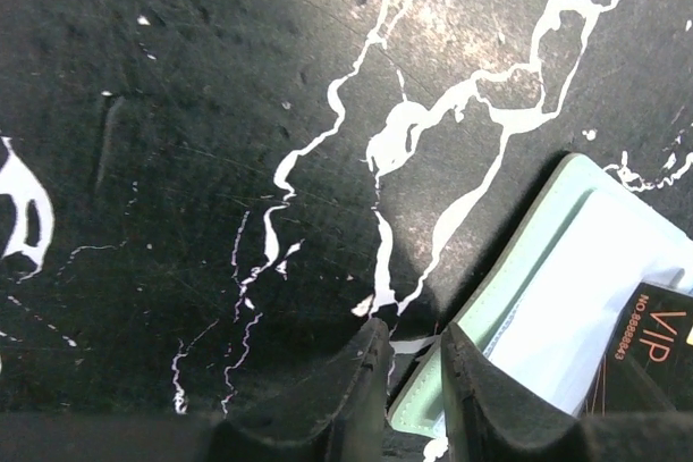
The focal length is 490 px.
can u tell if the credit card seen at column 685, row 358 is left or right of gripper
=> right
